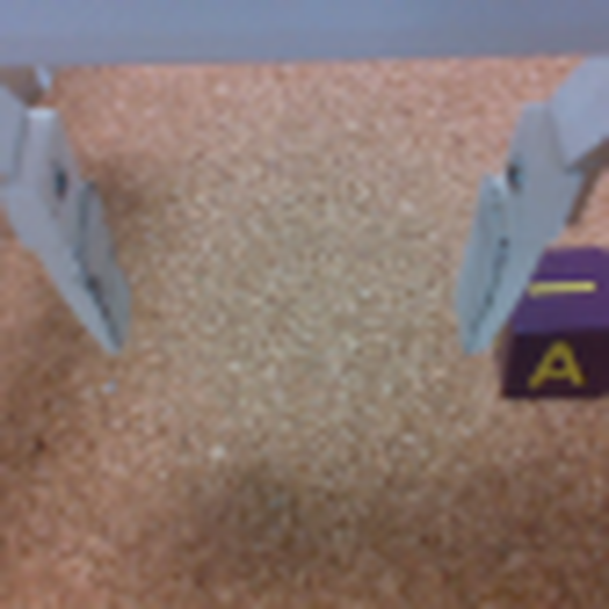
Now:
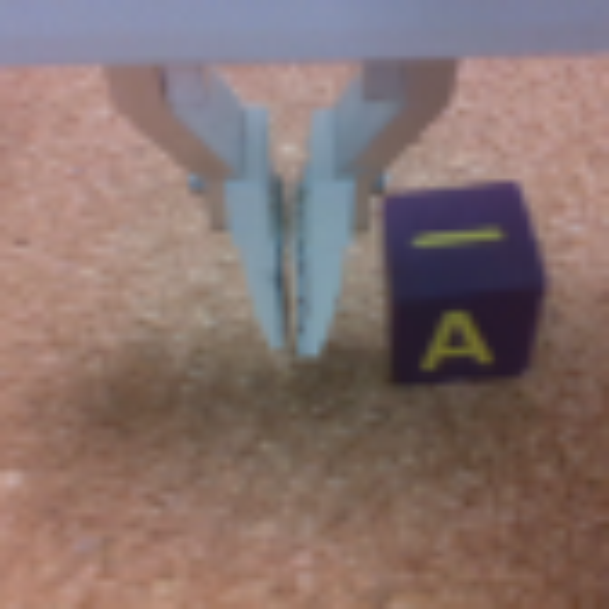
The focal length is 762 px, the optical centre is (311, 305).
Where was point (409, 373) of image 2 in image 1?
[519, 388]
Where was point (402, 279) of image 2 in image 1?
[521, 316]
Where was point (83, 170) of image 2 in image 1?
[244, 219]
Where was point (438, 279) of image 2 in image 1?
[549, 318]
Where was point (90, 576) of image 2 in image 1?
[284, 523]
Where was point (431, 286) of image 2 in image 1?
[544, 323]
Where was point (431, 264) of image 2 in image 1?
[543, 307]
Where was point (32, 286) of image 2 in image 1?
[214, 309]
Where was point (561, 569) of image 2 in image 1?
out of view
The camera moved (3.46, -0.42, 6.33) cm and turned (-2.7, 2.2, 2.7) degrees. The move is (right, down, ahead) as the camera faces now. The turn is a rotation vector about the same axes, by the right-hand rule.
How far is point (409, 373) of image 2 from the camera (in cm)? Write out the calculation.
Match in image 1: (519, 388)
Lens distortion: small
Without the rotation = (519, 388) rotated by (2.7, -2.2, -2.7) degrees = (490, 342)
Shift in x = 490 - 409 = 81 px
Pixels from centre = 490 - 311 = 179 px
Depth = (focal length · move right - pixels from centre · move ahead) / shift = (762 · 3.46 - 179 · 6.33) / 81 = (2636.52 - 1133.07) / 81 = 1503.45 / 81 = 18.6 cm
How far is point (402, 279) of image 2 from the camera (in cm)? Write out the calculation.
Match in image 1: (521, 316)
Lens distortion: small
Without the rotation = (521, 316) rotated by (2.7, -2.2, -2.7) degrees = (489, 271)
Shift in x = 489 - 402 = 87 px
Pixels from centre = 489 - 311 = 178 px
Depth = (focal length · move right - pixels from centre · move ahead) / shift = (762 · 3.46 - 178 · 6.33) / 87 = (2636.52 - 1126.74) / 87 = 1509.78 / 87 = 17.4 cm
